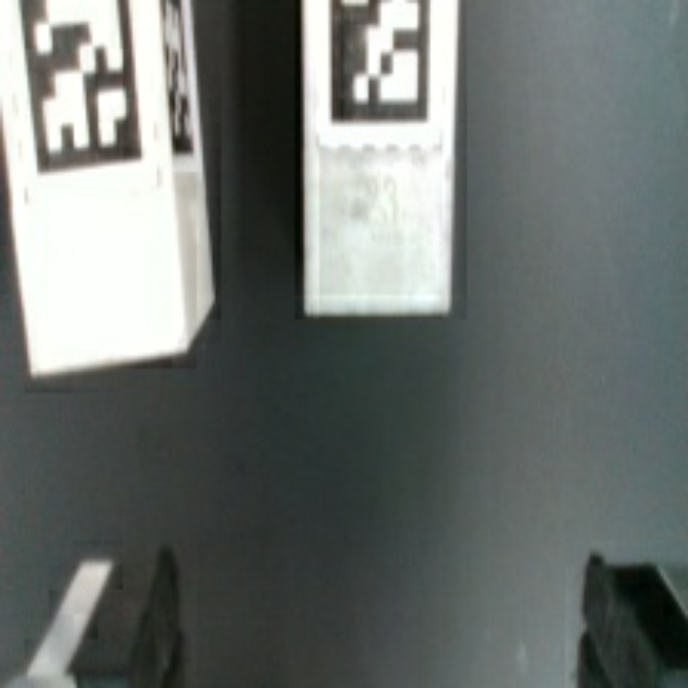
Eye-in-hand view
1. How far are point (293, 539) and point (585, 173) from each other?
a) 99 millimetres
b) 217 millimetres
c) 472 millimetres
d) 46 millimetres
a
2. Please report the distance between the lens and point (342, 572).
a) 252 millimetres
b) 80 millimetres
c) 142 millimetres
c
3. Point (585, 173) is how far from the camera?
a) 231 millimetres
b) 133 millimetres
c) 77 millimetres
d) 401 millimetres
b
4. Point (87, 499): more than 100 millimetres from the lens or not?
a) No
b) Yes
b
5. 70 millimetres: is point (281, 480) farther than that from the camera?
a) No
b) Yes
b
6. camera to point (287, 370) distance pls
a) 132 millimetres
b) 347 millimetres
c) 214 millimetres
a
